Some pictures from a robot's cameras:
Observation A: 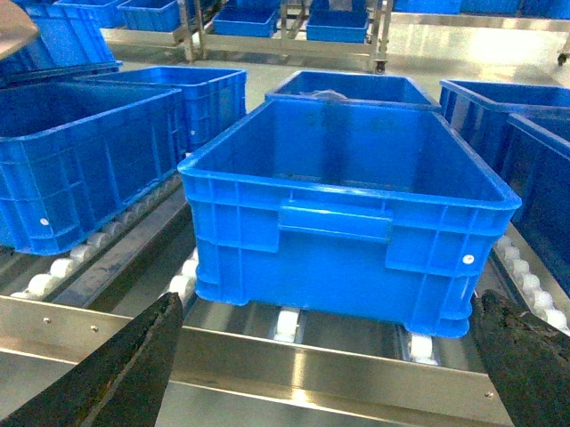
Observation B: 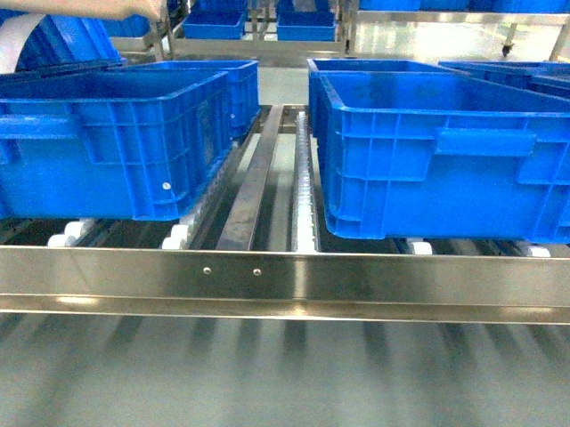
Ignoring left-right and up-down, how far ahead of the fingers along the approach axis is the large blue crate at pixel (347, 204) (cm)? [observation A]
Around 21.6 cm.

